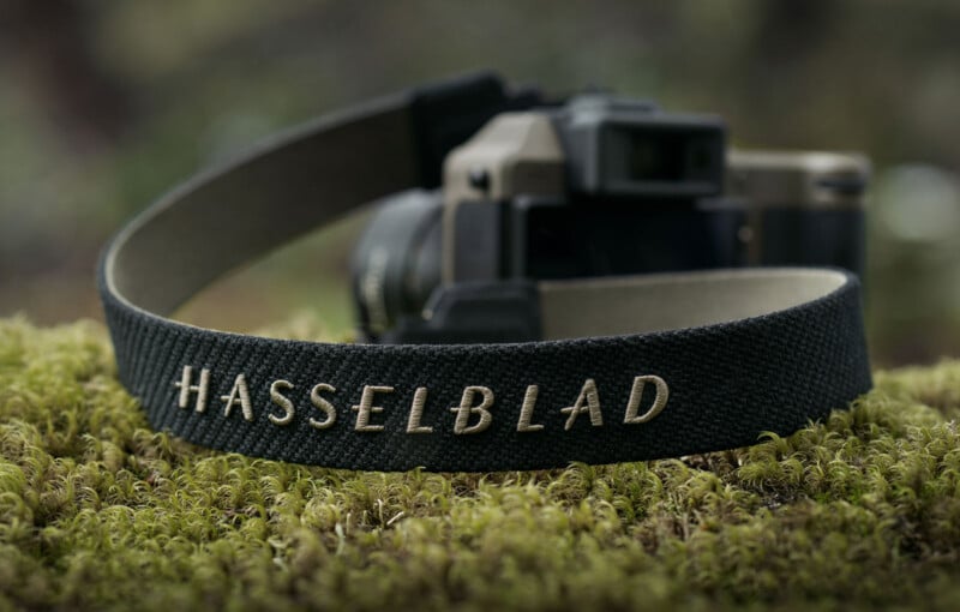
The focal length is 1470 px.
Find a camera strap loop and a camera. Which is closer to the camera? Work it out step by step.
Camera strap loop: at (459, 395), depth: about 37.6 cm
Camera: at (593, 216), depth: about 51.3 cm
Compare the depths: 37.6 < 51.3
Answer: camera strap loop
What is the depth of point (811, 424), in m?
0.39
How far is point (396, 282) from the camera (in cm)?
57.6
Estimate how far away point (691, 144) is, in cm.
51.5
